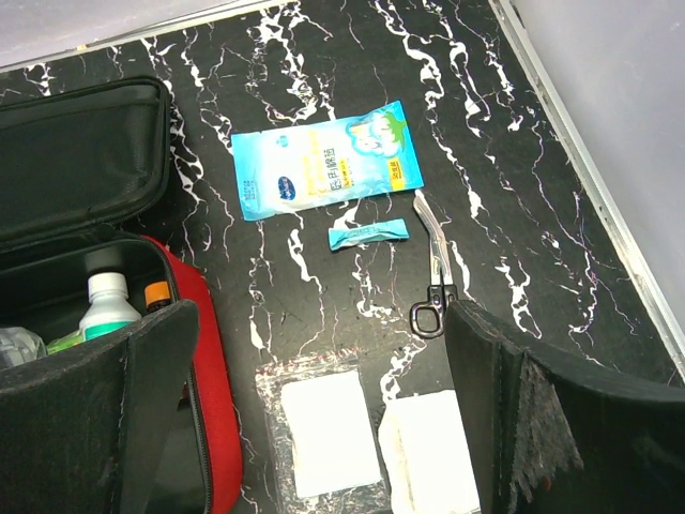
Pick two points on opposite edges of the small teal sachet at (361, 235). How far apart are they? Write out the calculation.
Actual size ~ 7.4 cm
Endpoints: (329, 240), (406, 229)
Size in the image = sqrt((406 - 329)**2 + (240 - 229)**2) = 78 px
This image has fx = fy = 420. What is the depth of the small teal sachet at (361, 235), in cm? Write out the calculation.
Depth = focal length * actual size / size in the image = 420 * 7.4 / 78 = 39.8 cm
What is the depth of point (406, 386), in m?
0.362
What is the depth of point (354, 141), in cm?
40.9
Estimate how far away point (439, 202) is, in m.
0.410
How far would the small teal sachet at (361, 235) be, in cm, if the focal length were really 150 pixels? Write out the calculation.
Depth = focal length * actual size / size in the image = 150 * 7.4 / 78 = 14.2 cm
